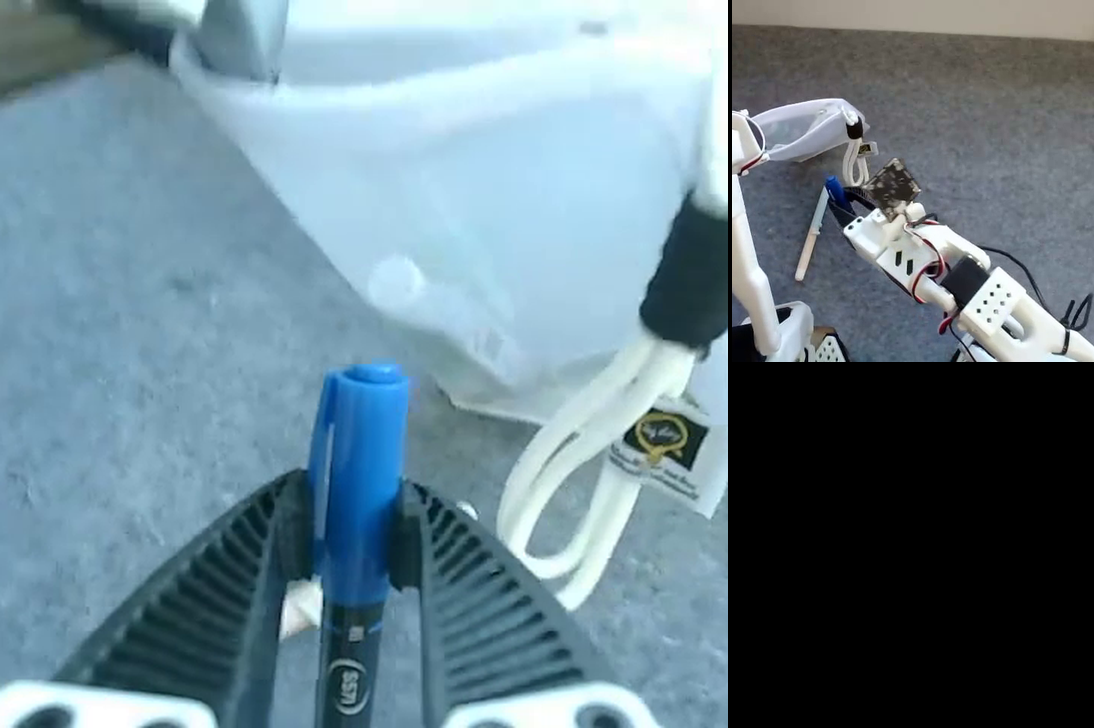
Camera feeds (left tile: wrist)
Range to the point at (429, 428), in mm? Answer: around 319 mm
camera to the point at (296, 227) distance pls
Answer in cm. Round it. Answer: around 43 cm
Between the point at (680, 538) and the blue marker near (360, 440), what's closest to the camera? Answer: the blue marker near (360, 440)
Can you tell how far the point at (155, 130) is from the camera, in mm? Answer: around 516 mm
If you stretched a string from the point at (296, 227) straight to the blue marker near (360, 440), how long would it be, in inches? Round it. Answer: around 13 in
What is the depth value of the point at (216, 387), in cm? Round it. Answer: around 34 cm
